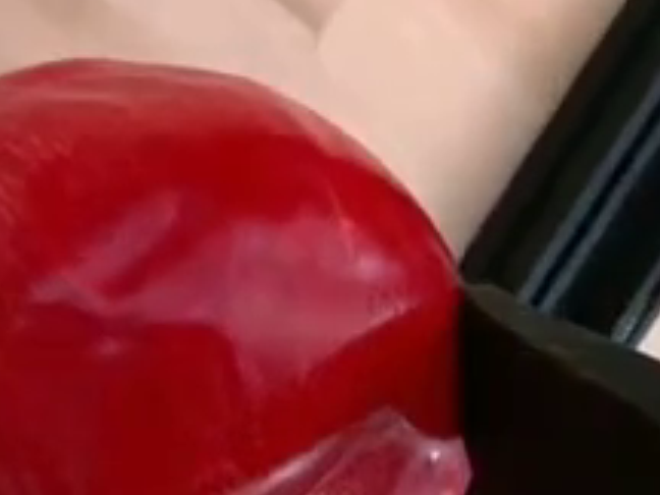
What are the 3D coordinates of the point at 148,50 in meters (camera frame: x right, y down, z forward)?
(-0.038, -0.041, 0.203)

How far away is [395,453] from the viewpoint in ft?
0.339

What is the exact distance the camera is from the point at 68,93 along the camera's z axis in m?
0.094

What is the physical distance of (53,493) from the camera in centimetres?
8.4

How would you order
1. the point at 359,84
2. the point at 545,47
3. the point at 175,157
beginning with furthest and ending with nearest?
the point at 545,47, the point at 359,84, the point at 175,157

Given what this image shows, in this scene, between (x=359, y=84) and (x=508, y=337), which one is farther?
(x=359, y=84)

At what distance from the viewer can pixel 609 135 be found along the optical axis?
0.992 ft

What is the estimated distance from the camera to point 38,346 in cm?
8.3

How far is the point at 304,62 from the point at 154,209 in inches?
5.97

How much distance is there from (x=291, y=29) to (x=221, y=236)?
0.146 metres

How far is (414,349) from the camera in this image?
10.1cm

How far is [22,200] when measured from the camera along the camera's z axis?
0.279 feet

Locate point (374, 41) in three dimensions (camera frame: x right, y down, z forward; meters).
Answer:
(0.010, -0.050, 0.246)

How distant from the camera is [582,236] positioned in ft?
1.016

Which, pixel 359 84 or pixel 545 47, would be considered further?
pixel 545 47

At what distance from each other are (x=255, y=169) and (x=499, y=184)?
0.703ft

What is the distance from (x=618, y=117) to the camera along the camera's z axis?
30.3 cm

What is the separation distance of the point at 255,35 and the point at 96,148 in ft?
0.454

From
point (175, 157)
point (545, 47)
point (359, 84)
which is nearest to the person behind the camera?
point (175, 157)

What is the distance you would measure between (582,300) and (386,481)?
0.227 meters

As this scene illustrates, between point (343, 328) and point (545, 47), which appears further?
point (545, 47)

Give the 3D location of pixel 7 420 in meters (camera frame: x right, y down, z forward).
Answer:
(-0.027, 0.015, 0.083)

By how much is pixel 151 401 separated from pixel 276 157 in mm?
26
